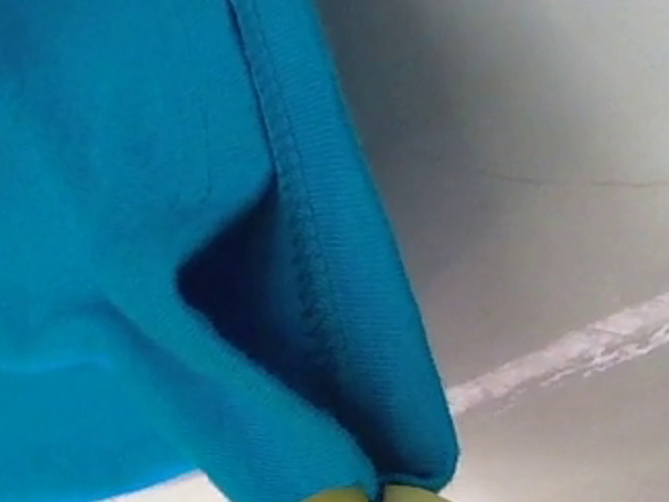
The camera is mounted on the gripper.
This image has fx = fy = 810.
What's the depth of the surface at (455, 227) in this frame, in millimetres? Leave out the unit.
149
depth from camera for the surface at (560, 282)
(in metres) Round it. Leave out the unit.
0.15
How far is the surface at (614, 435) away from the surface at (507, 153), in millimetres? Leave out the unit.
60
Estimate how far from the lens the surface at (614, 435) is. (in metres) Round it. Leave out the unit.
0.15
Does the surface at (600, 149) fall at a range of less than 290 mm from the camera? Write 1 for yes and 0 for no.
1
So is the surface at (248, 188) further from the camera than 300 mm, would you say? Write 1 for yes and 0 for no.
0
